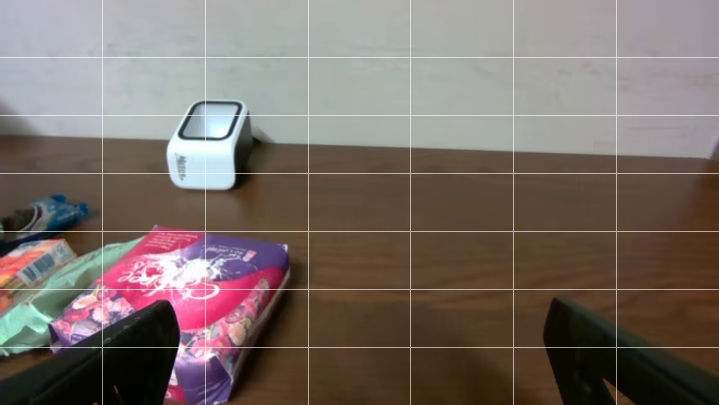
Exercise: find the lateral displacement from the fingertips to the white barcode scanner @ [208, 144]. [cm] 19 centimetres to the left
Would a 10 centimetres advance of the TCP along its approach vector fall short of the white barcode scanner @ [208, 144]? yes
